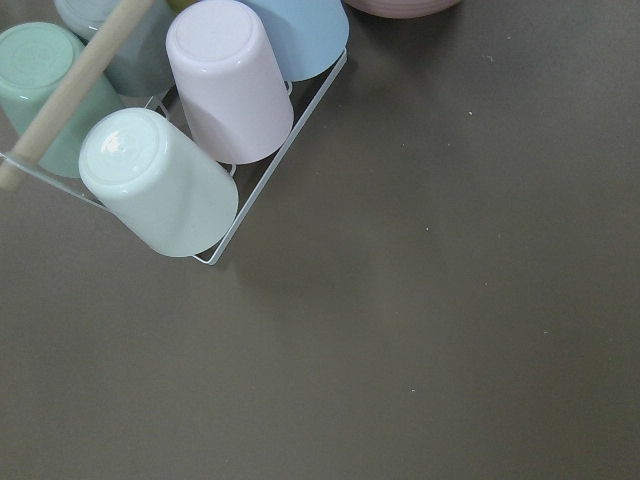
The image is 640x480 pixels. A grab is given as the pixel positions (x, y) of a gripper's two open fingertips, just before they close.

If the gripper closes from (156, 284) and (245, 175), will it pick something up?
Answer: No

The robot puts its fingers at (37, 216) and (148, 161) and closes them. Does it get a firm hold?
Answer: No

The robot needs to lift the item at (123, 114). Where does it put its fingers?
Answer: [[98, 220], [202, 127]]

